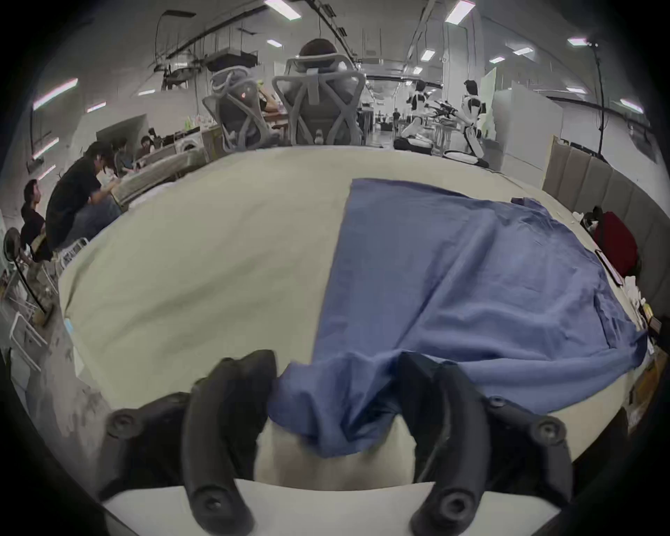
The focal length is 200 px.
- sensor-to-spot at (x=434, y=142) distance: 299.9 centimeters
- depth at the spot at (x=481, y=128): 187.9 centimeters
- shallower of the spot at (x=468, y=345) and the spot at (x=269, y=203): the spot at (x=468, y=345)
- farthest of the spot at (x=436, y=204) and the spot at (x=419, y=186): the spot at (x=419, y=186)
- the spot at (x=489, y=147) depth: 224.5 centimeters
